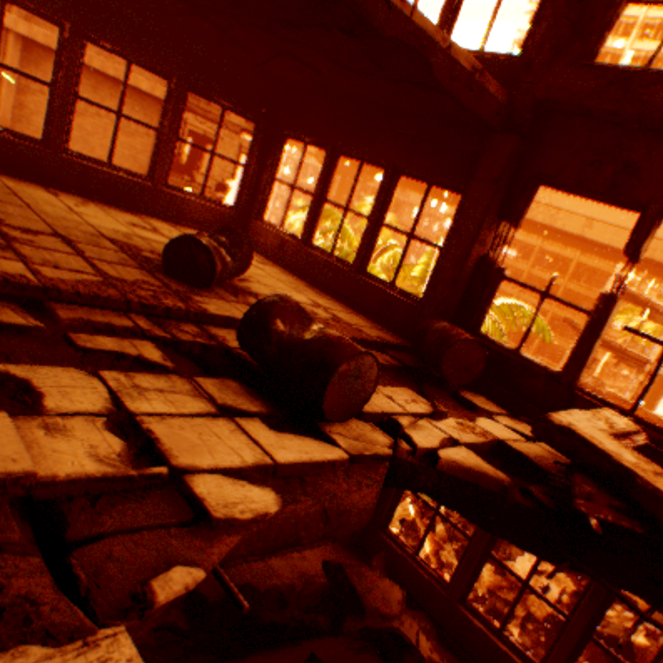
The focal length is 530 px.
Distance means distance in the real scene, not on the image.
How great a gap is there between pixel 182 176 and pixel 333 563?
2984cm

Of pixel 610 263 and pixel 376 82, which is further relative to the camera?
pixel 610 263

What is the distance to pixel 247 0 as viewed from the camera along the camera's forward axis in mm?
5700

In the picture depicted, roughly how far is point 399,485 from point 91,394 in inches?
77.6

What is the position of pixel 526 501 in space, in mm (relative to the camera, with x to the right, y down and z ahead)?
(1360, 1184, 3430)

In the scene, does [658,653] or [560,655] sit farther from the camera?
[560,655]

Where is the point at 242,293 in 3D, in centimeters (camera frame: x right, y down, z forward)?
(-92, -37, 617)

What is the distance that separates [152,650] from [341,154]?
7034 mm

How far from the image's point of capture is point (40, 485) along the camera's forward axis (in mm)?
2141

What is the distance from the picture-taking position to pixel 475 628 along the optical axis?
574 centimetres

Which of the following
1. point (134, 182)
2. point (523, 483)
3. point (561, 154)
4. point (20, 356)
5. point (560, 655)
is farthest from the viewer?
point (134, 182)

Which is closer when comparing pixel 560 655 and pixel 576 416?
pixel 576 416

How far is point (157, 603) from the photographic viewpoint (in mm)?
1686

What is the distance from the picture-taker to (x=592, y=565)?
3.29m

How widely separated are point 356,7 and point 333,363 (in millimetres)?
3006

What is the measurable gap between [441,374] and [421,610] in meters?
3.14

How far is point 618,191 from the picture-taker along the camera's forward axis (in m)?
5.30

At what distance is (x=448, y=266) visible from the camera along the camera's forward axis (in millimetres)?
6519

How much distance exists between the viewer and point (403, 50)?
205 inches

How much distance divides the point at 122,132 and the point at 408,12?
19000mm

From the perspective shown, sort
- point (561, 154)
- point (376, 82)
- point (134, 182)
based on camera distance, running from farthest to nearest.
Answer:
point (134, 182)
point (376, 82)
point (561, 154)

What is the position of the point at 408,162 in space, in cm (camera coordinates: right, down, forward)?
(109, -220, 750)

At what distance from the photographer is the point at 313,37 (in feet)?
19.4
